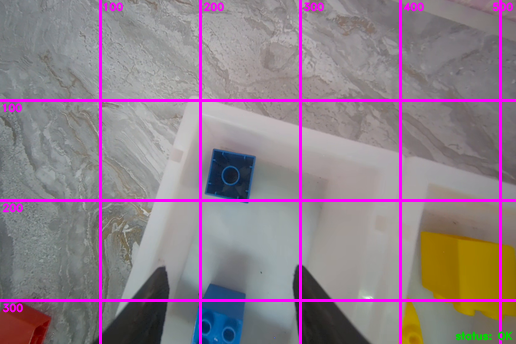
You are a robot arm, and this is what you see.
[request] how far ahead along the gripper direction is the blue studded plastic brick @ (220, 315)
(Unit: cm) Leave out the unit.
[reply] 1.9
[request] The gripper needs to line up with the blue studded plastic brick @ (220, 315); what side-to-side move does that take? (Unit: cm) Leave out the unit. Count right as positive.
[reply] -0.5
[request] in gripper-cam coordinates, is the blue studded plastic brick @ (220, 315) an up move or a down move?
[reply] down
